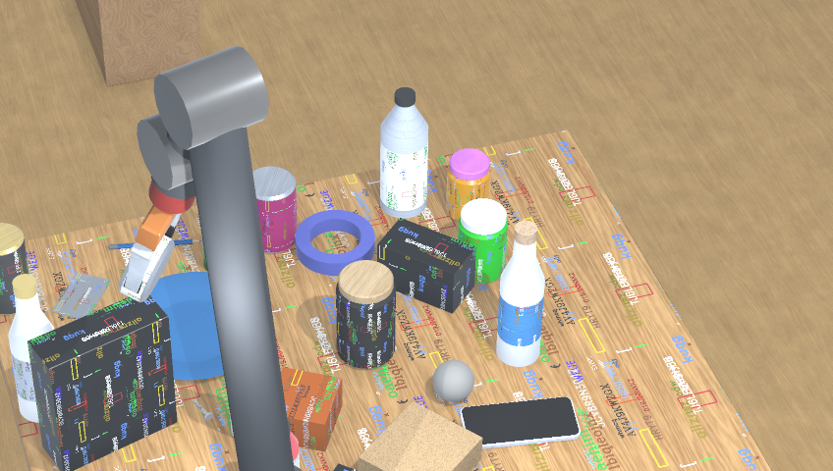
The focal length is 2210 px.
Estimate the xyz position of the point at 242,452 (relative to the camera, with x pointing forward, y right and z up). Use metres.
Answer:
(2.502, -0.197, -0.246)

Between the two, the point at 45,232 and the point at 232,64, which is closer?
the point at 232,64

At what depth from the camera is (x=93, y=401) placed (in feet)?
9.28

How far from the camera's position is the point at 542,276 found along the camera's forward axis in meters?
2.96

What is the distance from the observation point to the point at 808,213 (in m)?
4.42

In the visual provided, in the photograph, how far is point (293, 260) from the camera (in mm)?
3190

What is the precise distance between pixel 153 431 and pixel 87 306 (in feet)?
0.87

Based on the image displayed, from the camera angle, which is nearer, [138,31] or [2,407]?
[2,407]

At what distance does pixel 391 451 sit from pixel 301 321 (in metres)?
0.31

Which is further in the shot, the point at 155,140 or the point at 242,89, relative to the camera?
the point at 155,140

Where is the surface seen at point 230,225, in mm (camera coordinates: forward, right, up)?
(2316, -195, 11)

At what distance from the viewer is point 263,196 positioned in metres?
3.13

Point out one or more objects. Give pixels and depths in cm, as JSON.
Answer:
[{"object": "box", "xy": [428, 264], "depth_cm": 307.5}]

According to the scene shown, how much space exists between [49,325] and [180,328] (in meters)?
0.26

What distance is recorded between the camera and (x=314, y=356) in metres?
3.05

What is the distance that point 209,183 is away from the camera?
7.509 ft

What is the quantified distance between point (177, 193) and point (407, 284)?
720 millimetres

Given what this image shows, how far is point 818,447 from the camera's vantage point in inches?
155.78
